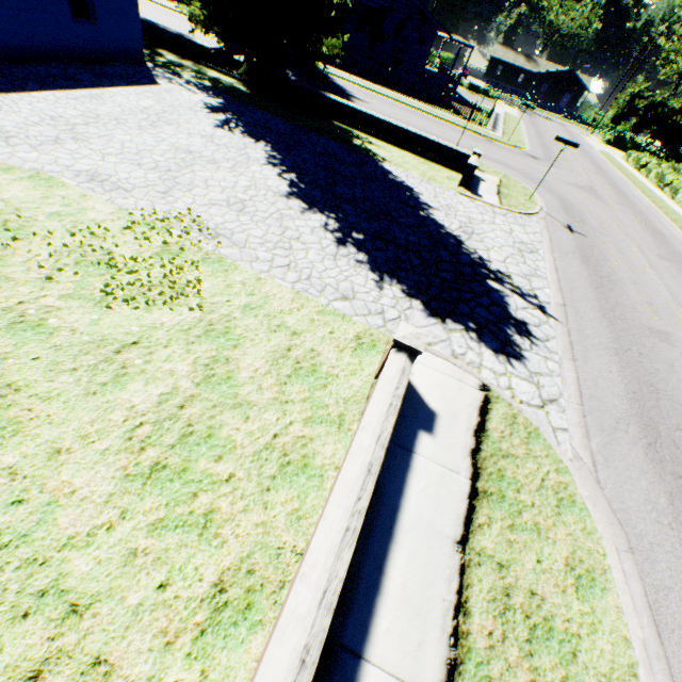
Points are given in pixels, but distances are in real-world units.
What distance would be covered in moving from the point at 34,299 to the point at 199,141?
7779 mm

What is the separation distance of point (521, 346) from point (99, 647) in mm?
7588

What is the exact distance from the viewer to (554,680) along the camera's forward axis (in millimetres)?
3262

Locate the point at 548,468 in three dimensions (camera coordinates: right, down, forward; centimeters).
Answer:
(305, 188, 502)

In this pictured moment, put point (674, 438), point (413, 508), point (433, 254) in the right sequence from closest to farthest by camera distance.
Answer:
point (413, 508) → point (674, 438) → point (433, 254)

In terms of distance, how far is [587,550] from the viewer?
169 inches

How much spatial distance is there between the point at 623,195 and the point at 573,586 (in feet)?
94.0

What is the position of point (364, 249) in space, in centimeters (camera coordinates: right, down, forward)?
(59, -223, 836)

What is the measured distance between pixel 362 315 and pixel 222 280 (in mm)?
2662

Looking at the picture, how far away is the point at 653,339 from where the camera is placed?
9.13 metres

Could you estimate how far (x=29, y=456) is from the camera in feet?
11.4

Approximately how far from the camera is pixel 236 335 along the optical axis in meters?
5.35

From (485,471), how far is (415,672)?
2.42 m

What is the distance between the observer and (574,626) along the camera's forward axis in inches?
143

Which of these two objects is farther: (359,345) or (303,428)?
(359,345)

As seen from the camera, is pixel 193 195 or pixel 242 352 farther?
pixel 193 195

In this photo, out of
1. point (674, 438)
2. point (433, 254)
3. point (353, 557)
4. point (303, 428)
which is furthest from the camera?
point (433, 254)

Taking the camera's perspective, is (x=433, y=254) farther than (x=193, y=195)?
Yes

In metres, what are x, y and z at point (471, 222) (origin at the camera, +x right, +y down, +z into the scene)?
(4.45, -4.05, 11.62)

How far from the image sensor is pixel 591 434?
5902 millimetres

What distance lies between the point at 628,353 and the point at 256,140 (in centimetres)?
1267

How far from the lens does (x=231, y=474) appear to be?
3.88 meters

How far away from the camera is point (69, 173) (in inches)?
286
